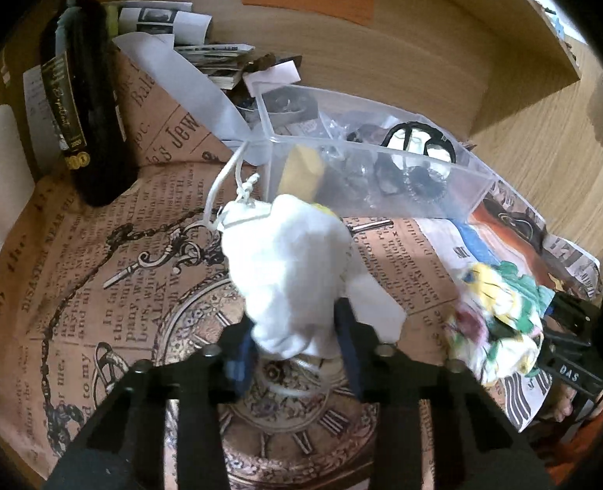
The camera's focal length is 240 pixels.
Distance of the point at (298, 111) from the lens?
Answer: 27.8 cm.
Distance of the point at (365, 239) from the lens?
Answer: 19.3 cm.
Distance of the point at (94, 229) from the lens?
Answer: 14.7 cm.
